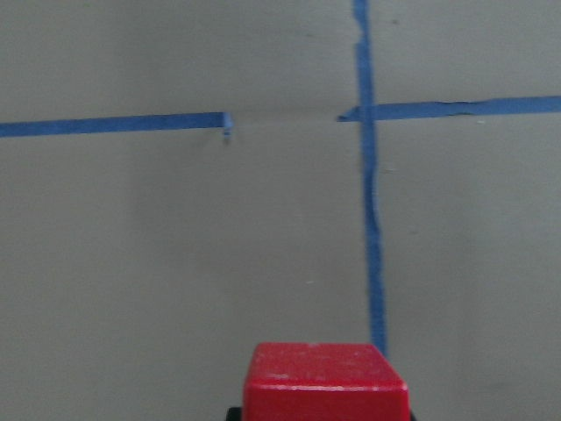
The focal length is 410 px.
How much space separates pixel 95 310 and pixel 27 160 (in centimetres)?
11.4

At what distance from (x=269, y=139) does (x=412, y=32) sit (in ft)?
0.376

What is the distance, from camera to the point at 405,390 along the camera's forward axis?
0.119m

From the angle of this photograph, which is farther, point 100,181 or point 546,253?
point 100,181

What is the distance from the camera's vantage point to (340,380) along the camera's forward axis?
4.82 inches

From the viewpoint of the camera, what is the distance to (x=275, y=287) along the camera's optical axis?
0.864ft

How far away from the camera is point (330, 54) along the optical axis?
265 mm

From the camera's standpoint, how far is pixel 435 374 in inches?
9.98

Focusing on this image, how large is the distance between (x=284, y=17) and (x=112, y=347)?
24.7 cm

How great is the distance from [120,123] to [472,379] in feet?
0.923

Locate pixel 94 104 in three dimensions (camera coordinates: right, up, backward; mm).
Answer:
(-128, 71, -277)

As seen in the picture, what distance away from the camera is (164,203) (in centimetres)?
27.1

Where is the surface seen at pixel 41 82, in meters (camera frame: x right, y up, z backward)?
(-0.166, 0.088, -0.280)

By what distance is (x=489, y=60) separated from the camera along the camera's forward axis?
0.844 feet

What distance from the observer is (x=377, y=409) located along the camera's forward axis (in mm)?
116

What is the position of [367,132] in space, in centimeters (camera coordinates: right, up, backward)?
(5.6, 4.9, -26.2)

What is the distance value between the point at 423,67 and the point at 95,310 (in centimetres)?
26.9

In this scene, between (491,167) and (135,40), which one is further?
(135,40)

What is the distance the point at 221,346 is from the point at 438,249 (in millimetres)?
153

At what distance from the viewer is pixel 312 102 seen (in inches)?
10.43
